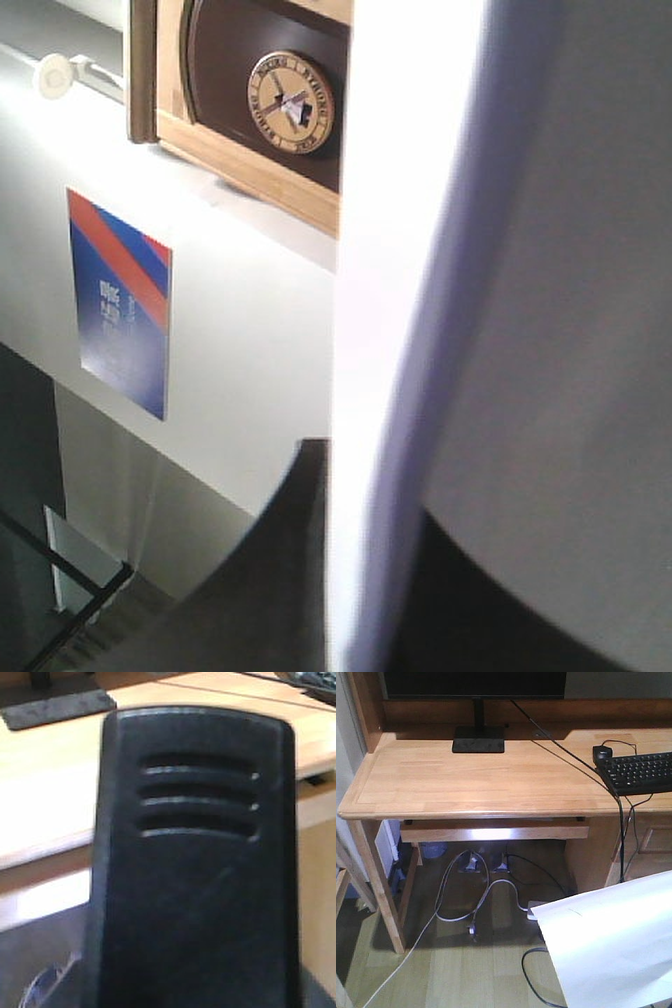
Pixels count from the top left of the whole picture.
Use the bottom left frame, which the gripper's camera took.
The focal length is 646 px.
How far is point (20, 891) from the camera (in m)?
0.756
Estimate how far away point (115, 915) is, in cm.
10.0
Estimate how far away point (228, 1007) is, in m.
0.095
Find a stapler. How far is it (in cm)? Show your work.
Pixel: (193, 881)
Edge pixels: (85, 944), (297, 944)
Span in pixels = 297 - 85 = 212 px
True span ≈ 3.2 cm
Depth = focal length * true span / span in pixels = 646 * 3.2 / 212 = 9.8 cm
